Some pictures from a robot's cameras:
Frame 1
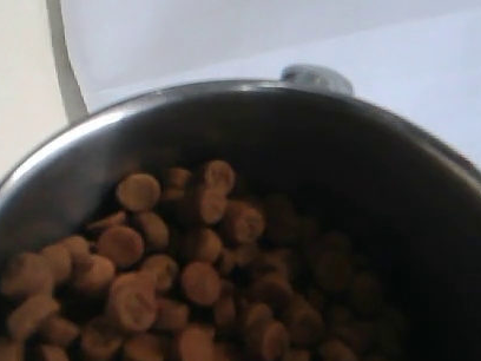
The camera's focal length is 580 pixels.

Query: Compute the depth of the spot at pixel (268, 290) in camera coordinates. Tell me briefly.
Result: Estimated at 3.9 in.
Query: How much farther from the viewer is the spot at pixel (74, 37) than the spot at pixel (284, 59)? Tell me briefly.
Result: Around 2.8 in deeper.
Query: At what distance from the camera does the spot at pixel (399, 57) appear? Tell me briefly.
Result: Maybe 13.6 in.
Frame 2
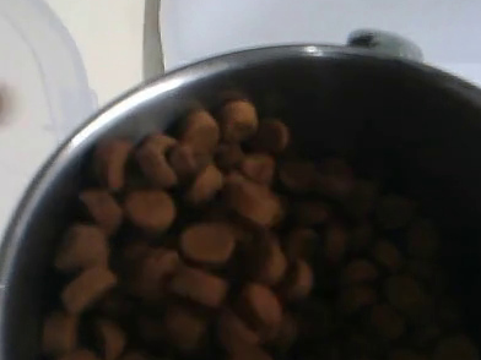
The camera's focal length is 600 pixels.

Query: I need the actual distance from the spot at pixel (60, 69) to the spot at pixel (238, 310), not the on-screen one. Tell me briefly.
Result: It comes to 12.7 in.
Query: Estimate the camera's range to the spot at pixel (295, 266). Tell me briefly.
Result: 3.9 in or so.
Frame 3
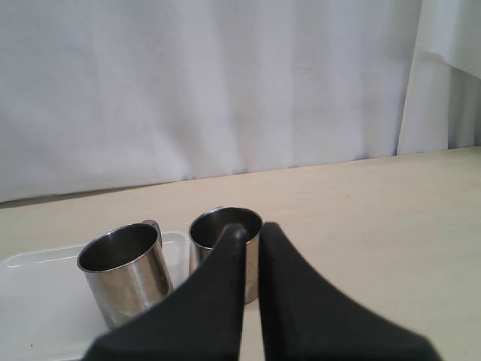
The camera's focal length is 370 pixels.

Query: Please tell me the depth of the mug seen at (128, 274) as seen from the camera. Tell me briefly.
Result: That's 13.9 in.
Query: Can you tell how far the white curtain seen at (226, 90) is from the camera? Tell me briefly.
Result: 25.5 in or so.
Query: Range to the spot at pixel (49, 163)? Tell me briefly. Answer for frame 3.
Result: It's about 26.6 in away.
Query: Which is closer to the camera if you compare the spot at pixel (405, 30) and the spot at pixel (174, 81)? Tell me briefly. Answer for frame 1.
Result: I'd say the spot at pixel (405, 30).
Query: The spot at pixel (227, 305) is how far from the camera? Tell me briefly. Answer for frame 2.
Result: That's 3.7 in.
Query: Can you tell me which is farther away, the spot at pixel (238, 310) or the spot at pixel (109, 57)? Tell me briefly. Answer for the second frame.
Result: I'd go with the spot at pixel (109, 57).
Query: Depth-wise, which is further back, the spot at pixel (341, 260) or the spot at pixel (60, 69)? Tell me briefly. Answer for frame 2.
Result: The farther one is the spot at pixel (60, 69).
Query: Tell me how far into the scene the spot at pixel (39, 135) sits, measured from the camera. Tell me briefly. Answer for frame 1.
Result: Its depth is about 16.4 in.
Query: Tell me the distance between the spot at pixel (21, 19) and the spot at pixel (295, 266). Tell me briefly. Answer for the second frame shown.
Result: Around 12.0 in, point to point.
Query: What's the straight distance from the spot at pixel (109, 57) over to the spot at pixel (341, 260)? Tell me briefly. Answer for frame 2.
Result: It's about 13.7 in.
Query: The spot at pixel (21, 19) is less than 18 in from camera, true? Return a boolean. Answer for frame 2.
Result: True
